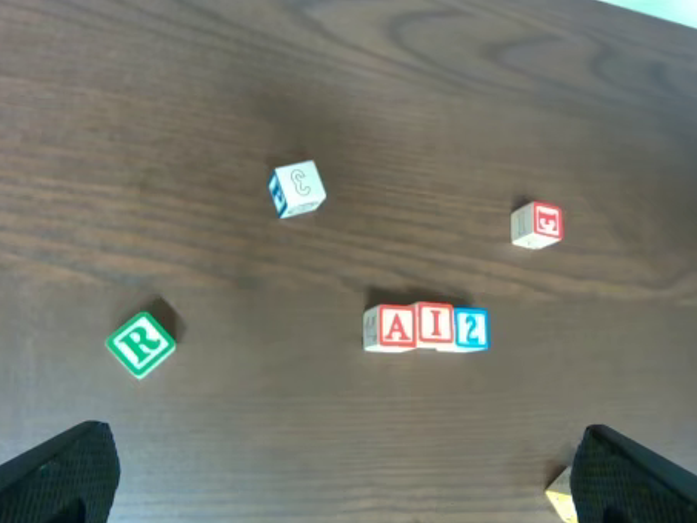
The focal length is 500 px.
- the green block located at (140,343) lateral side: Left.
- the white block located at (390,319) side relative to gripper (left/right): Right.
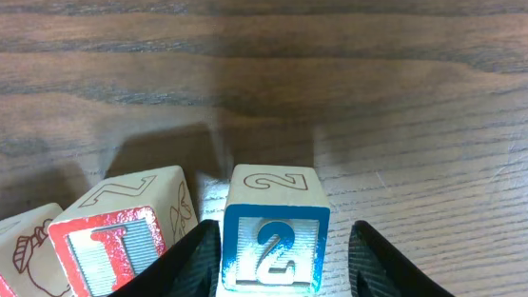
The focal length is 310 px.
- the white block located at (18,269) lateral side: Left.
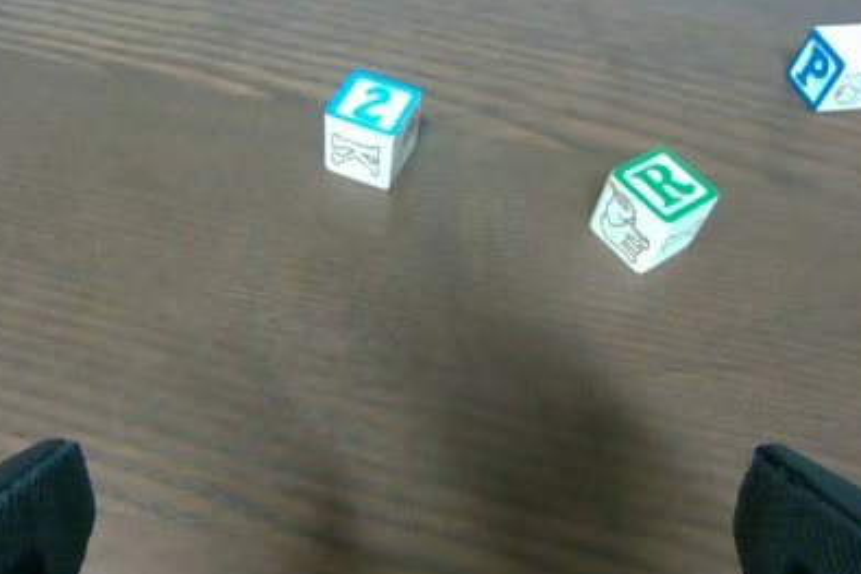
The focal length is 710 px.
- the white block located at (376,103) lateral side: Left.
